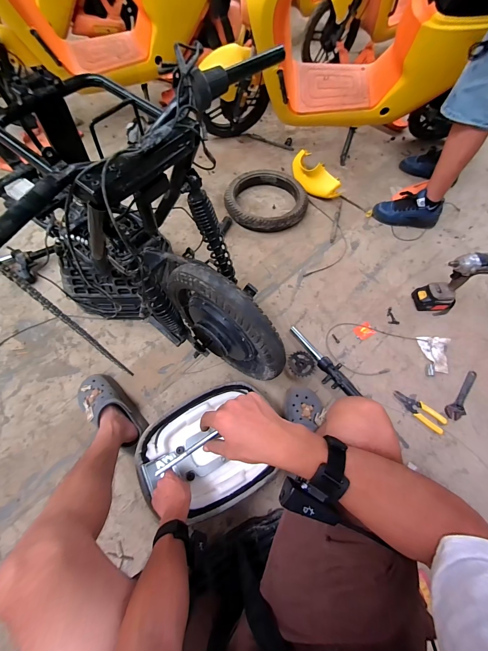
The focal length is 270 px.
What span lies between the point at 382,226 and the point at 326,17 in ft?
5.202

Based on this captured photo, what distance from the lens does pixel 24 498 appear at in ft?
2.281

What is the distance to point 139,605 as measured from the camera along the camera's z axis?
1.153ft

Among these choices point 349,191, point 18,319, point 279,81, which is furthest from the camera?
point 349,191

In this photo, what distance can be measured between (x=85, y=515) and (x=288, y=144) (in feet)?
5.729

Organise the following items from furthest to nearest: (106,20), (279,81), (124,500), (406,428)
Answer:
1. (106,20)
2. (279,81)
3. (406,428)
4. (124,500)

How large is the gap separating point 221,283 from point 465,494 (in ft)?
2.911

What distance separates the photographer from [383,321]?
98.0 centimetres

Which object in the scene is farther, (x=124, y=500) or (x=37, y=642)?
(x=124, y=500)

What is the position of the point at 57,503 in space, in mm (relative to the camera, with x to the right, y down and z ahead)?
(-314, 301, 455)

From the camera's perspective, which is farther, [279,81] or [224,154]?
[224,154]

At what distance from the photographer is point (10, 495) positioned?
27.55 inches

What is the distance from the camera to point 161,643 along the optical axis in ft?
1.052

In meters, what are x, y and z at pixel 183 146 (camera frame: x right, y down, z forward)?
(-0.097, -0.287, 0.432)

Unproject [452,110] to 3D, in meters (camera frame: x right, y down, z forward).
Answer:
(0.691, -0.709, 0.893)

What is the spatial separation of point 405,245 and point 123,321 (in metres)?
1.186

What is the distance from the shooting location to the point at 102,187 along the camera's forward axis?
0.359 m

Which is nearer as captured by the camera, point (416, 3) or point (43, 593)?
point (43, 593)

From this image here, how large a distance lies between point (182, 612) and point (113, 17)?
9.171ft

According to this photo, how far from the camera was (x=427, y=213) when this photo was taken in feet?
3.714

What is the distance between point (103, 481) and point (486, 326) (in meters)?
1.312

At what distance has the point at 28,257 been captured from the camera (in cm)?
101.7

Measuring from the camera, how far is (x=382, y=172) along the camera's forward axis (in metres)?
1.387
